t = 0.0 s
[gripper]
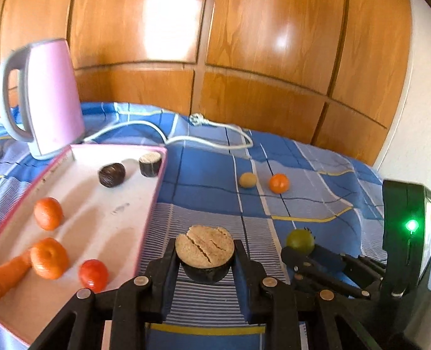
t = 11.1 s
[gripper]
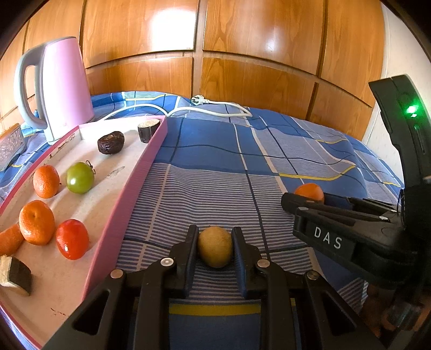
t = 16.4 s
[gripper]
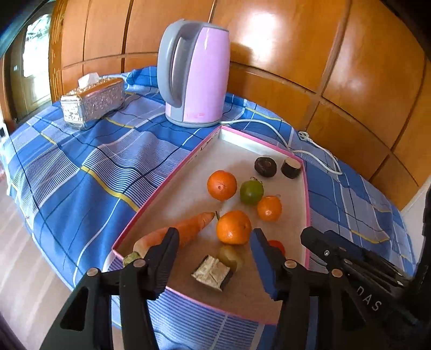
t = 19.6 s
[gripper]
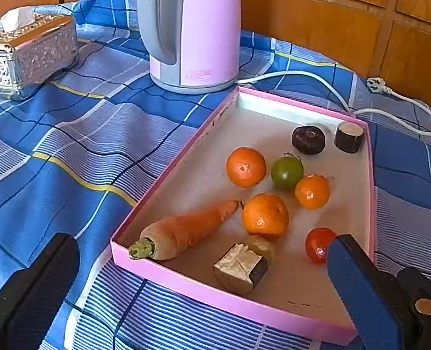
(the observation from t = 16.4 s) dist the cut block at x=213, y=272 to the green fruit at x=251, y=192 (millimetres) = 120
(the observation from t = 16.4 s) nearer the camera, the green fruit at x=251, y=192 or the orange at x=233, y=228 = orange
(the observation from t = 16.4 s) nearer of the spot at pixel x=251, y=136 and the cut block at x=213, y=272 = cut block at x=213, y=272
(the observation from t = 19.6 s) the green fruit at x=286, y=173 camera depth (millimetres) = 311
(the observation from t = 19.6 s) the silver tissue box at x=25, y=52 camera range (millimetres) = 407
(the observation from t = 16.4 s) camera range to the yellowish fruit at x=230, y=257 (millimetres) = 146
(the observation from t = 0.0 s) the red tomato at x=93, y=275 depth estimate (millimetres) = 120
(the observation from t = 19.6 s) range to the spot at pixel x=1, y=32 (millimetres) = 411
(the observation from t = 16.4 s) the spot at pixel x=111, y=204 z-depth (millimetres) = 182
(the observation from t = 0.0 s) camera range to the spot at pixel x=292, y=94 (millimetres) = 484
